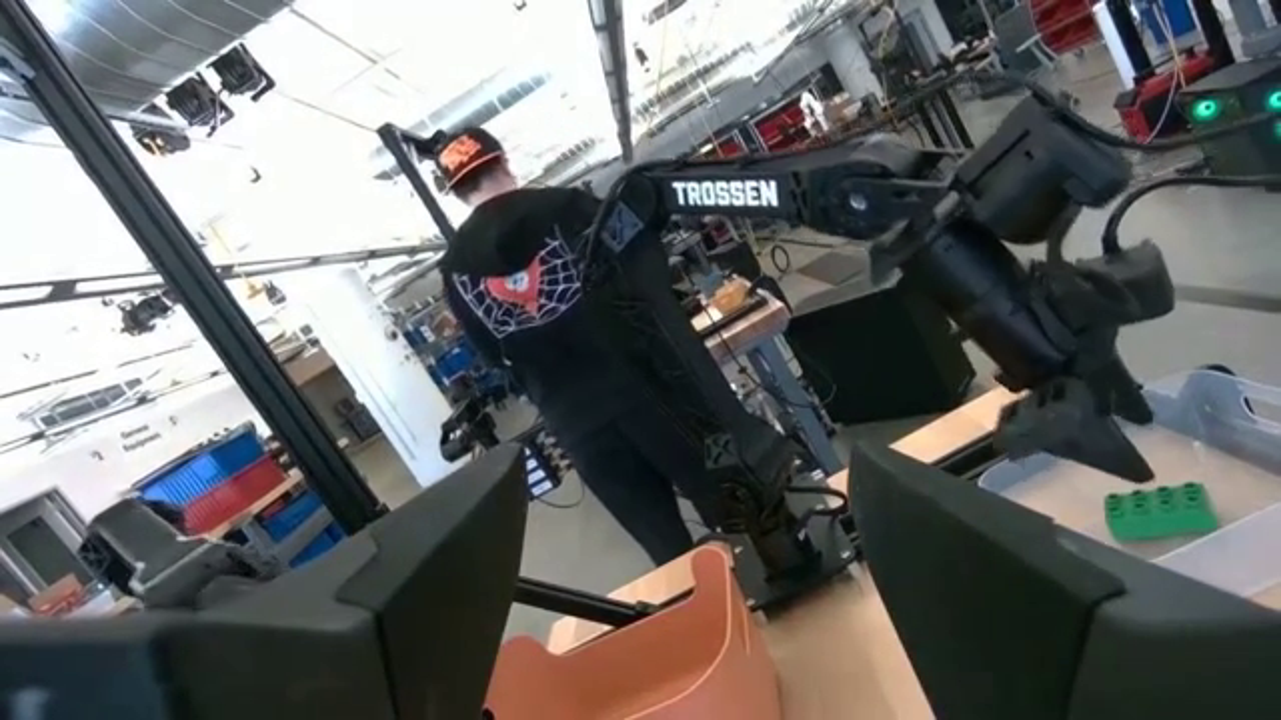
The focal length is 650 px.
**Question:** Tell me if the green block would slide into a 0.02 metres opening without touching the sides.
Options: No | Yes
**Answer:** No

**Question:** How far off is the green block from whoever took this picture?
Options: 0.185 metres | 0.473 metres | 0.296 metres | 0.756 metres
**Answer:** 0.473 metres

